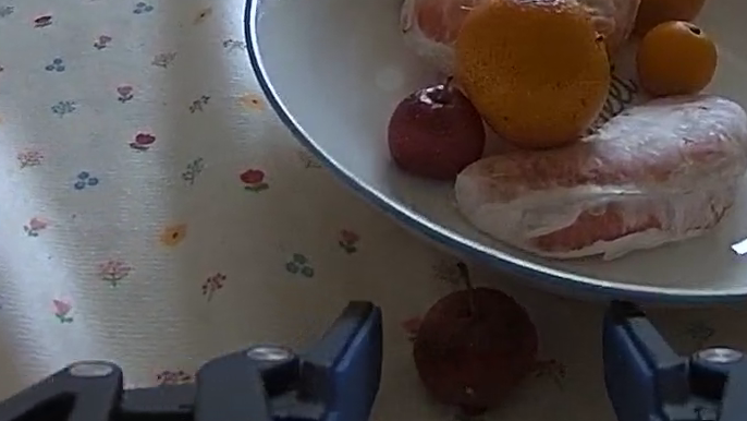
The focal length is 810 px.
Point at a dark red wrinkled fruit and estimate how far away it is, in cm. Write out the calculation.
Position in the image: (474, 346)
Edge pixels: (434, 403), (513, 298)
Span in pixels = sqrt((513 - 434)^2 + (403 - 298)^2) = 131 px
Physical span: about 2.8 cm
Distance from the camera = focal length * physical span / span in pixels = 810 * 2.8 / 131 = 17.3 cm
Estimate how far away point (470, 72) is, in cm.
20.4
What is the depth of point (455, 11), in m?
0.238
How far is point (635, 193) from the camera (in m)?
0.194
